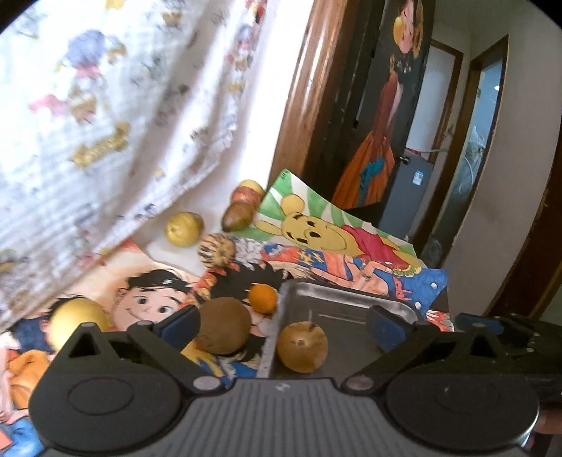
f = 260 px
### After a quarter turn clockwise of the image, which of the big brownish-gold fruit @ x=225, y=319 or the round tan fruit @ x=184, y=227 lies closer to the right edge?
the round tan fruit

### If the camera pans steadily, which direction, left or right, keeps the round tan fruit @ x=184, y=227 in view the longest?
left

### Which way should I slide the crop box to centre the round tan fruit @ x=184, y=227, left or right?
left

